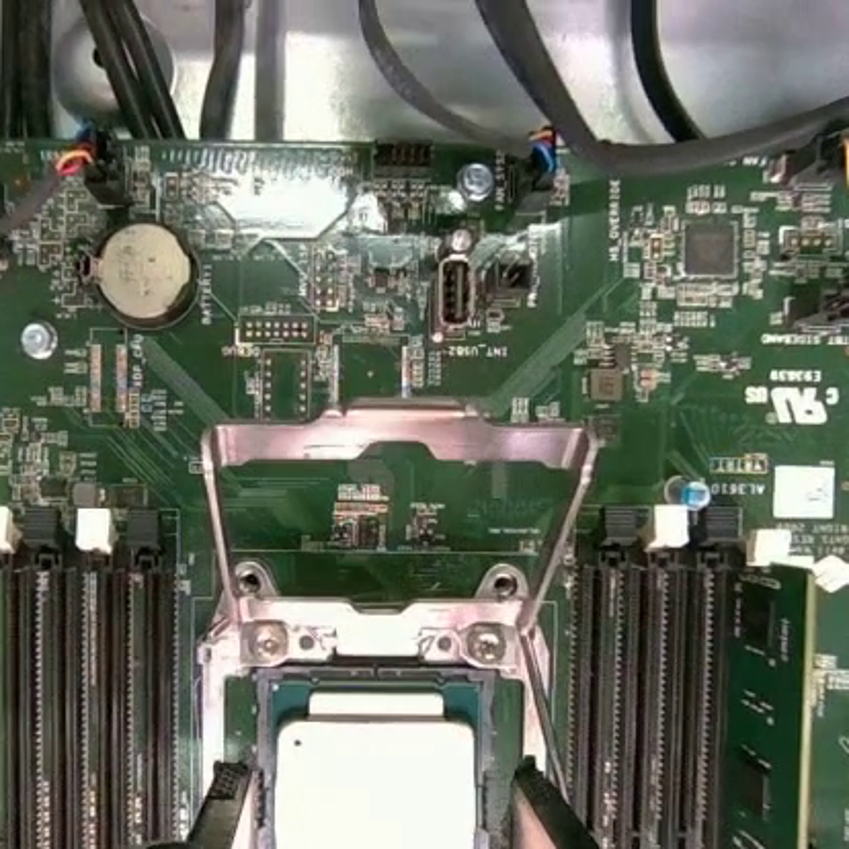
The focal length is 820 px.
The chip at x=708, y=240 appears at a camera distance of 0.18 m.
